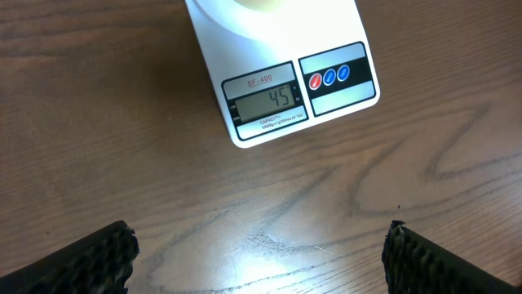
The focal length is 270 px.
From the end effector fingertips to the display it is 16.1 cm.
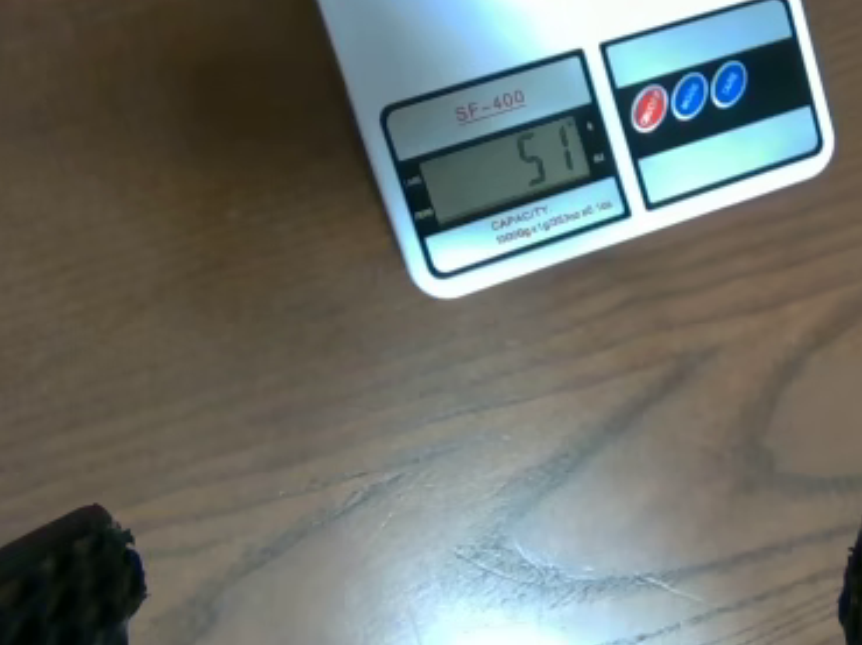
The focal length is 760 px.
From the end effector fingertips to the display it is 16.2 cm.
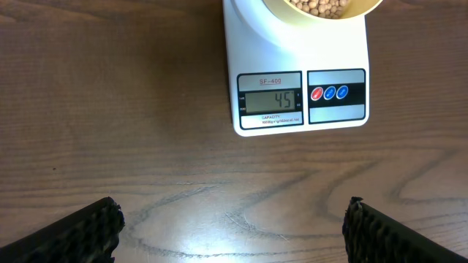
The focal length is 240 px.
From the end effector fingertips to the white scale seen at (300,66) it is 18.9 cm.
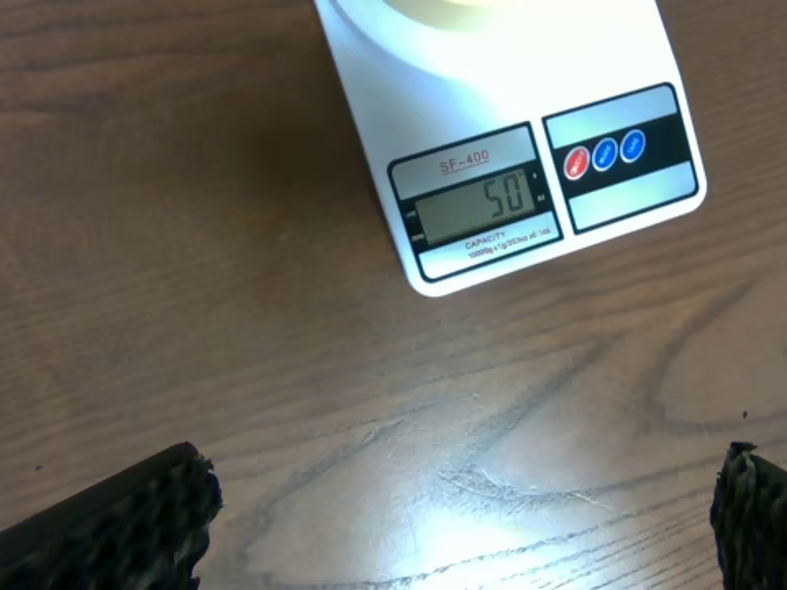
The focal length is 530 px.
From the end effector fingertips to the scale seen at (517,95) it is 18.8 cm.
